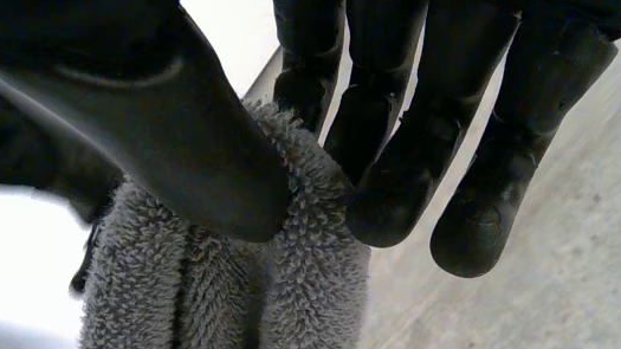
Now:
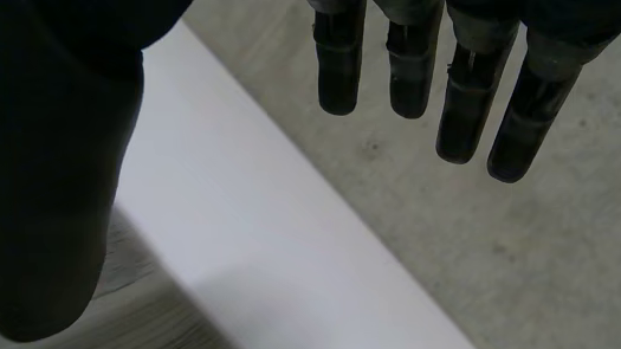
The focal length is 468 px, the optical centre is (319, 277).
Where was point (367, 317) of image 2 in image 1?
out of view
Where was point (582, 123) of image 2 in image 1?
out of view
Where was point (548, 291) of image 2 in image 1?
out of view
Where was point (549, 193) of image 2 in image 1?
out of view
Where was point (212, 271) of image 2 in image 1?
out of view
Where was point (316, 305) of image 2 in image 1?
out of view
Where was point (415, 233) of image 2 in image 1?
out of view
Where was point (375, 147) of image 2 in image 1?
out of view
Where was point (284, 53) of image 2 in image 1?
out of view
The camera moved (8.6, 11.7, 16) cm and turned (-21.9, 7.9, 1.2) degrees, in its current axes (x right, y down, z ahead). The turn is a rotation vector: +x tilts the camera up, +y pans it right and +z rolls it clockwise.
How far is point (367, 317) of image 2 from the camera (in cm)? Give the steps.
In image 1: out of view, so can't triangulate
Estimated depth: about 44.5 cm
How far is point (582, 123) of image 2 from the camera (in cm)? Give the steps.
In image 1: out of view, so can't triangulate
Estimated depth: about 50.6 cm
